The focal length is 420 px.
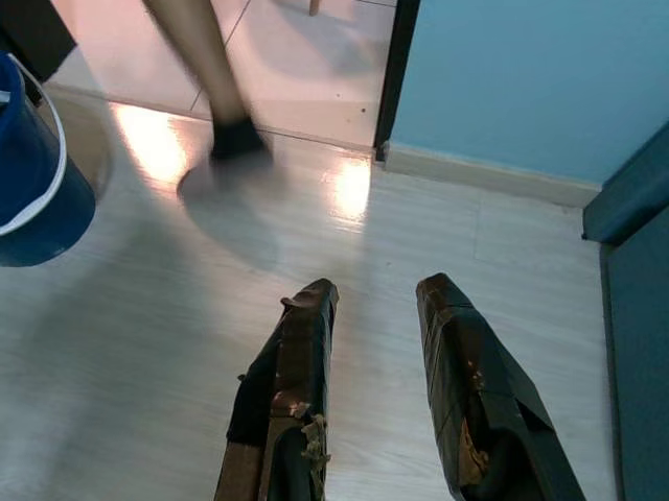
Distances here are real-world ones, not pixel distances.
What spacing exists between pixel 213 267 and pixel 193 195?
16.3 cm

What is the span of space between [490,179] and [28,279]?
87.2cm

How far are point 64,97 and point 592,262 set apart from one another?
1.134 meters

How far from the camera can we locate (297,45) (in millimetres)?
1068

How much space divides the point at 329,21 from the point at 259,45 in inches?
8.15

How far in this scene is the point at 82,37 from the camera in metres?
1.008

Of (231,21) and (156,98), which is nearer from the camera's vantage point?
(156,98)

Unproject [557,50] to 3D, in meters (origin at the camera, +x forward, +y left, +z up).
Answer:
(0.579, -0.309, 0.271)

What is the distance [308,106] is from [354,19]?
35.9 cm

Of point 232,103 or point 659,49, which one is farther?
point 232,103

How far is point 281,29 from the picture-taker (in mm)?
1100

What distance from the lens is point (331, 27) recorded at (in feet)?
3.634

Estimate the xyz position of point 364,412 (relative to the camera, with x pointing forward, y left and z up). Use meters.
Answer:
(0.639, -0.046, -0.251)

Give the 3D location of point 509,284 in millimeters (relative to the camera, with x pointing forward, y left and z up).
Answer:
(757, -315, -67)

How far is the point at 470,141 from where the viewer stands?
77.3cm

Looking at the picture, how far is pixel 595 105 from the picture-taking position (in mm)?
641

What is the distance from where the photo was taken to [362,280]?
75.0 cm

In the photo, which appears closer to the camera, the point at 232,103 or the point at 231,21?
the point at 232,103

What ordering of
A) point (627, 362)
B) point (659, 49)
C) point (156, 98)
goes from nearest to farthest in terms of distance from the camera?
point (659, 49) → point (627, 362) → point (156, 98)

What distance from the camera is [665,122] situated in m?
0.637

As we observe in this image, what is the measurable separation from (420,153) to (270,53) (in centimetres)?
49.6

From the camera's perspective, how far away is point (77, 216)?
0.751 meters

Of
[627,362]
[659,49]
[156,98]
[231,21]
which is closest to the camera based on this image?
[659,49]
